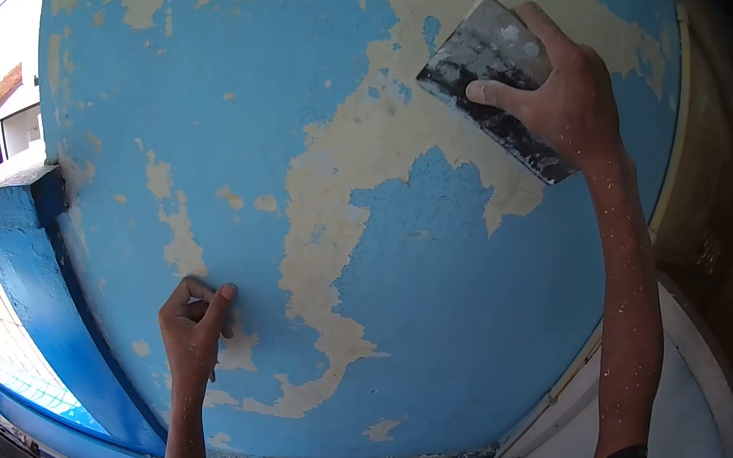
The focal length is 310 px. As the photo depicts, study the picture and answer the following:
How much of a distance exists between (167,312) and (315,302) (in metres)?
0.17

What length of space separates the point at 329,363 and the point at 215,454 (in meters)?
0.54

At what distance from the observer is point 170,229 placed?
27.4 centimetres

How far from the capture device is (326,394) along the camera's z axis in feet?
1.48

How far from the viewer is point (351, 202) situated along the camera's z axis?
0.30 m

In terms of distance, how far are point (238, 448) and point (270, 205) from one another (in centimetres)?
68.6

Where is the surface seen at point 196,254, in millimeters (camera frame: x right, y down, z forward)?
(-184, 25, 295)

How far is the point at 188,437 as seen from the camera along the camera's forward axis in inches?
9.26

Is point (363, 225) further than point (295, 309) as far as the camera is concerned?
No

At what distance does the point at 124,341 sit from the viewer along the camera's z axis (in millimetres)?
341

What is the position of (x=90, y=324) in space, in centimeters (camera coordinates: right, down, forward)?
(-40.9, 13.4, 29.9)

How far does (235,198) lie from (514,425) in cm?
91.7

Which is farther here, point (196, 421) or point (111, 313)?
point (111, 313)

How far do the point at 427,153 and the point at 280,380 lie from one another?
387 mm

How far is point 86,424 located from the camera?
0.47 meters

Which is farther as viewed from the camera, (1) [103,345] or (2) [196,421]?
(1) [103,345]

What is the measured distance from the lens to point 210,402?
439 millimetres

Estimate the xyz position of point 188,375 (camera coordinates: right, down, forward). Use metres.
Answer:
(-0.185, 0.154, 0.255)

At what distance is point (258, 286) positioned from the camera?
1.076ft

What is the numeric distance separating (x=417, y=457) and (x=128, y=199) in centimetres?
89.3

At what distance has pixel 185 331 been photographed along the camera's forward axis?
0.27 meters
